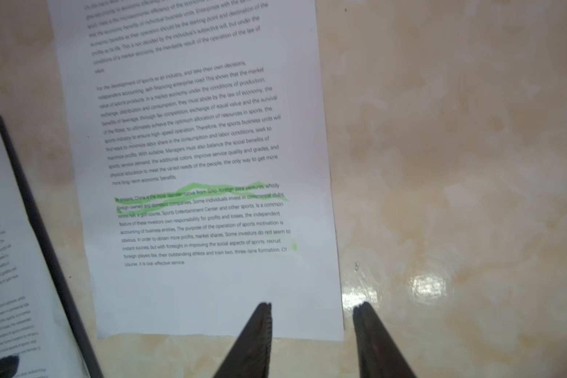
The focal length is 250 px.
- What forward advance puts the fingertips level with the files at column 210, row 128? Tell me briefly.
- It's 11.7 cm.
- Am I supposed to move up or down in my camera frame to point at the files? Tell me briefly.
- The answer is up.
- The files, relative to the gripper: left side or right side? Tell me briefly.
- Easy: left.
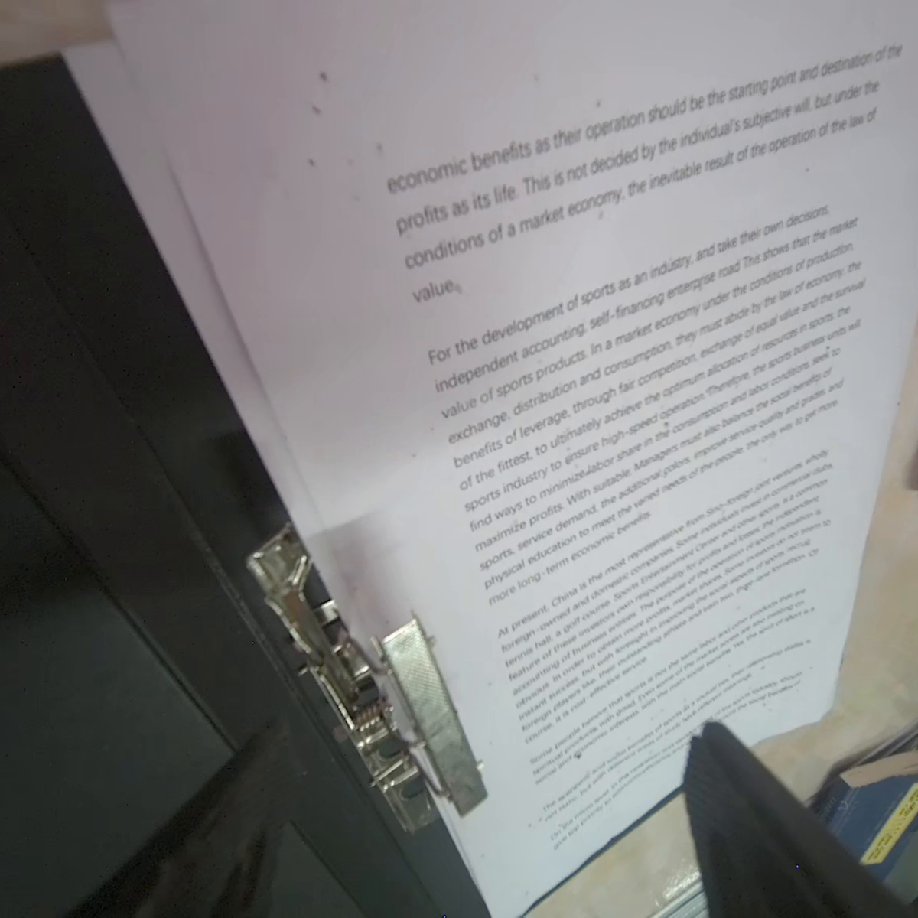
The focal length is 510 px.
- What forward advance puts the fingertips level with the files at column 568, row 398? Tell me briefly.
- It's 6.5 cm.
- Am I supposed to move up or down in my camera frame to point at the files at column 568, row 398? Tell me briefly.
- The answer is up.
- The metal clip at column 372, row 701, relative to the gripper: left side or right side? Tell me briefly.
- Easy: left.
